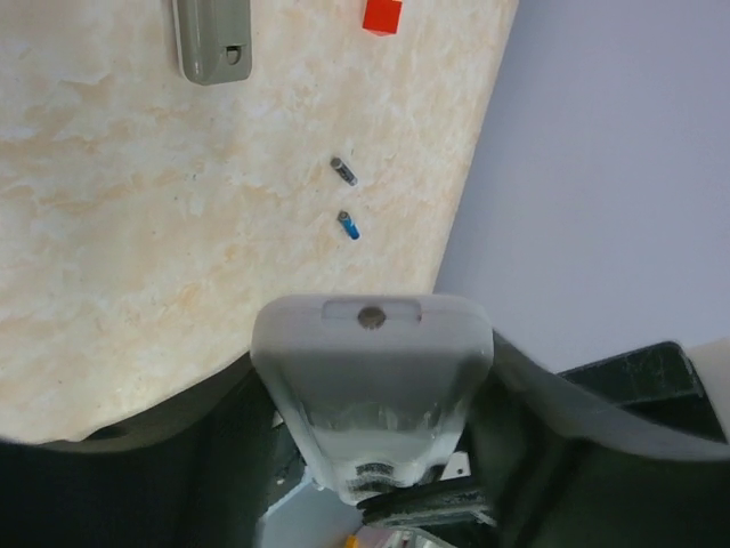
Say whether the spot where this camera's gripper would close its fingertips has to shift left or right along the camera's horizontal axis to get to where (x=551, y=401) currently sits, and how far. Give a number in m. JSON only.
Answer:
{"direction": "right", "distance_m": 0.031}

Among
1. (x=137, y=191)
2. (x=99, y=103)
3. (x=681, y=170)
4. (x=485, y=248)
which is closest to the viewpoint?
(x=99, y=103)

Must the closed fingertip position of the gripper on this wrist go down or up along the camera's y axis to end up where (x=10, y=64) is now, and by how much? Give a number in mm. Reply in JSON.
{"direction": "up", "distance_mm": 112}

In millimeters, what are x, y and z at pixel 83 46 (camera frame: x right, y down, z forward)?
(-137, -111, 244)

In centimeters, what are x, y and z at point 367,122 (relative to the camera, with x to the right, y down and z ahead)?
(0.3, -15.0, 49.1)

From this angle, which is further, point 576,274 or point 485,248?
point 485,248

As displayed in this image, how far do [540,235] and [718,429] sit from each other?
0.688 metres

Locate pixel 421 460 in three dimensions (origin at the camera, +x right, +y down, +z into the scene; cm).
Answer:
(1.6, 5.3, 14.0)

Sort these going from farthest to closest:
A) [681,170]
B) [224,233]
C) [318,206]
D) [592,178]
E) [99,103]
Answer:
[592,178] > [681,170] > [318,206] > [224,233] > [99,103]

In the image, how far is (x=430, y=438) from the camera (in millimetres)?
128

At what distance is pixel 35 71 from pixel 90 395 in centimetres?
19.5

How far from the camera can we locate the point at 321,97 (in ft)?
1.362

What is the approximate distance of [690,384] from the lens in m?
0.171

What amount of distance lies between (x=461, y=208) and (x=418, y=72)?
0.345 metres

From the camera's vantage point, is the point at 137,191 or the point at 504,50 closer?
the point at 137,191

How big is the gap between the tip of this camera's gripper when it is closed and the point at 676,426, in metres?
0.116

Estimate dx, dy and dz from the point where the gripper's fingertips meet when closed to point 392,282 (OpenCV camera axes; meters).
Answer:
(0.034, -0.007, 0.541)

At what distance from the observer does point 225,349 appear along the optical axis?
423 mm

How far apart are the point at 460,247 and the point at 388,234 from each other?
293mm

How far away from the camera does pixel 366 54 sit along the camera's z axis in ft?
1.476

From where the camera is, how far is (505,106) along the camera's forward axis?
82.6cm

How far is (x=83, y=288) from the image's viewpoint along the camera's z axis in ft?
0.951

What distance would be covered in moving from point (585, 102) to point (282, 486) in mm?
716

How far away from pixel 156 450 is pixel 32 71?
239mm

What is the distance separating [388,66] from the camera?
48.8 cm

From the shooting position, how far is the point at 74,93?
0.248m

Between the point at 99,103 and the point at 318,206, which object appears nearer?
the point at 99,103
